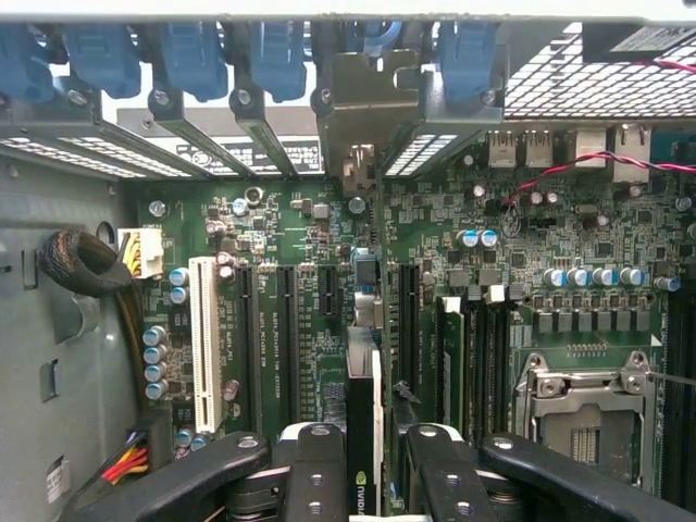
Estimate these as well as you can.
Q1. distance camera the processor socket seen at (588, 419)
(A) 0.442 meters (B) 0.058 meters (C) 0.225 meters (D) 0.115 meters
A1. C

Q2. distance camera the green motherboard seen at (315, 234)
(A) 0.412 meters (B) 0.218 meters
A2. B

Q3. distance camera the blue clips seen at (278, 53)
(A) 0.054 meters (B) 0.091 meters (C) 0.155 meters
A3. B

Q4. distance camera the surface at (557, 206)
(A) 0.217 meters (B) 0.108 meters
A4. A

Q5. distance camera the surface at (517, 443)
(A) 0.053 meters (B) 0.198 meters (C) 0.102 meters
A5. C

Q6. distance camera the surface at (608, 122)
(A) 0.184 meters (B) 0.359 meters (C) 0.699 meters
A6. A

